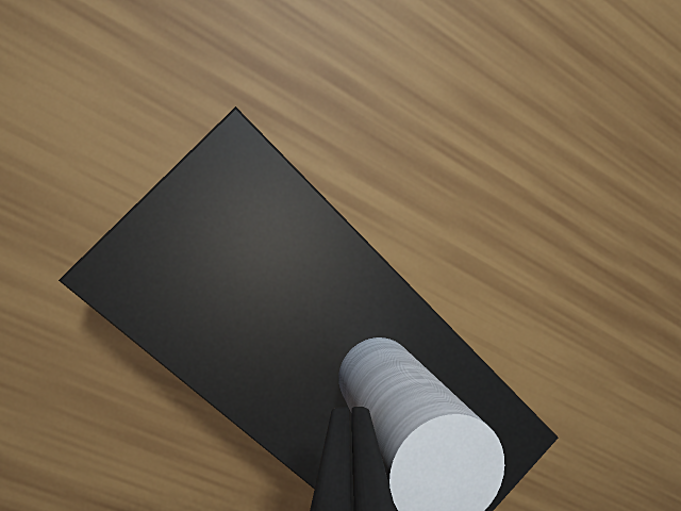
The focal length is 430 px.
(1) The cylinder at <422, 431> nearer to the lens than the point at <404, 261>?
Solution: Yes.
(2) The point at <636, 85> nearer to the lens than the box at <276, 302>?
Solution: No.
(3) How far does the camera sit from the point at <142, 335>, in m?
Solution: 0.135
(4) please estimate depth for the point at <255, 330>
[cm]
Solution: 14.2
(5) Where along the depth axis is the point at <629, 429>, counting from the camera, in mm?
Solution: 219
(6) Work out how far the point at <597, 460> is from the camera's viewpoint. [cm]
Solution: 21.7
